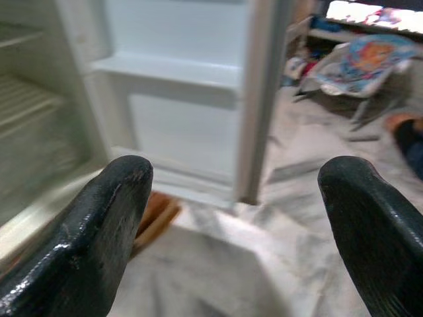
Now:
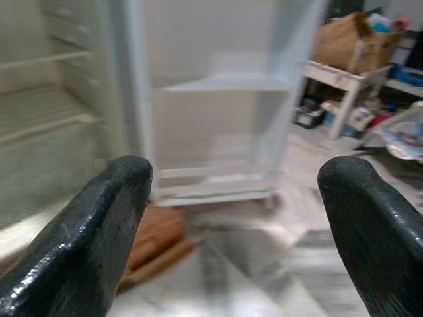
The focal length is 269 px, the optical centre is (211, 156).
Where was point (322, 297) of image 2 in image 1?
[297, 216]
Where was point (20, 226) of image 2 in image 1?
[19, 220]
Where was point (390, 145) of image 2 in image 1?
[323, 85]
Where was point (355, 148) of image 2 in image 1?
[295, 95]
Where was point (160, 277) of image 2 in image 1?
[161, 237]
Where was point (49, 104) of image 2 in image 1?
[10, 95]
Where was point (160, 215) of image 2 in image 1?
hidden
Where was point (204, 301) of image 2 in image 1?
[205, 245]
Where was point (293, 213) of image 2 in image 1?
hidden
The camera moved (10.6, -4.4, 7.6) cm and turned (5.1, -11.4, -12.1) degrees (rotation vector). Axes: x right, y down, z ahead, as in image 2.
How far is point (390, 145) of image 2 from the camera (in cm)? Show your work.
In image 1: (323, 85)
Lens distortion: small
Corrected for the turn = (323, 85) rotated by (-5.1, 11.4, 12.1) degrees = (401, 137)
Disparity in x = 401 − 390 = 11 px
Pixels from centre = 401 − 211 = 190 px
Depth = (focal length × move right − pixels from centre × move ahead) / disparity = (269 × 10.6 − 190 × 7.6) / 11 = (2851.4 − 1444) / 11 = 1407.4 / 11 = 127.9 cm
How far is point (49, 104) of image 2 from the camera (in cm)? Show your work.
In image 1: (10, 95)
Lens distortion: small
Corrected for the turn = (10, 95) rotated by (-5.1, 11.4, 12.1) degrees = (98, 95)
Disparity in x = 98 − 49 = 49 px
Pixels from centre = 98 − 211 = -113 px
Depth = (focal length × move right − pixels from centre × move ahead) / disparity = (269 × 10.6 − (-113) × 7.6) / 49 = (2851.4 − (-858.8)) / 49 = 3710.2 / 49 = 75.7 cm
